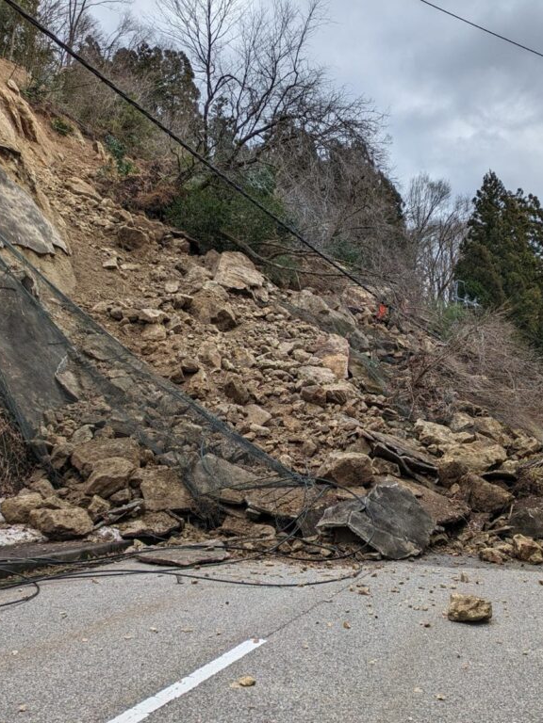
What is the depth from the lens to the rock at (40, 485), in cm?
624.2
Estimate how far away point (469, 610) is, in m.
3.748
